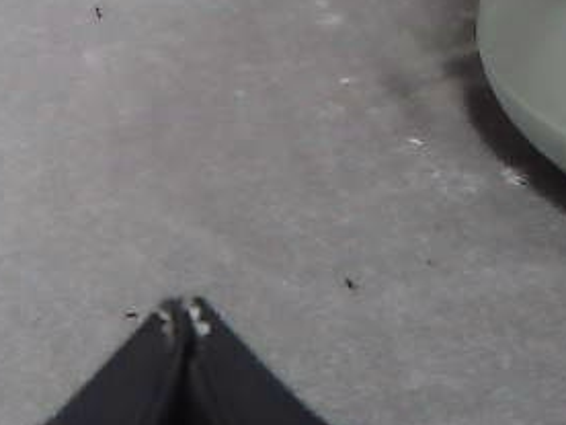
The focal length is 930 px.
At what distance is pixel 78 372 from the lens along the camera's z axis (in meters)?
0.295

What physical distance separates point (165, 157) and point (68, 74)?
93 mm

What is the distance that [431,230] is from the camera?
34.1cm

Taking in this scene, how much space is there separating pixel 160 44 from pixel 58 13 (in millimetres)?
78

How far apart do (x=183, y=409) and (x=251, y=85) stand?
0.324 metres

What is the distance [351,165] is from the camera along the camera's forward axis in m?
0.374

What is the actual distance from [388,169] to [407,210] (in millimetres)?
26

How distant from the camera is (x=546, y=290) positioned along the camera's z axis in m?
0.314

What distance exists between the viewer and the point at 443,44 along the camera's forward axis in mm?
445

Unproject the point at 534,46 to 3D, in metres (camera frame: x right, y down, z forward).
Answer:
(0.083, -0.056, 0.319)

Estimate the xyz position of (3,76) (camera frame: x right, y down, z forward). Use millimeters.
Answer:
(-139, -67, 449)

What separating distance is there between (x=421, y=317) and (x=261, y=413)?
0.216 meters

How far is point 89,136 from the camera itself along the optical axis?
15.80 inches

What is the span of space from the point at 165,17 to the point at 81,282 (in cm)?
20.6

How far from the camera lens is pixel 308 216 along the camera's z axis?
1.152 ft

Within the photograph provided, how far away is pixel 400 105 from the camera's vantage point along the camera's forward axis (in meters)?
0.406

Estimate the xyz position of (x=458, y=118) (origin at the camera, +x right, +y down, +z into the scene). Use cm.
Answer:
(7.2, -4.0, 39.6)

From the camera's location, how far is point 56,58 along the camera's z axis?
1.514 ft
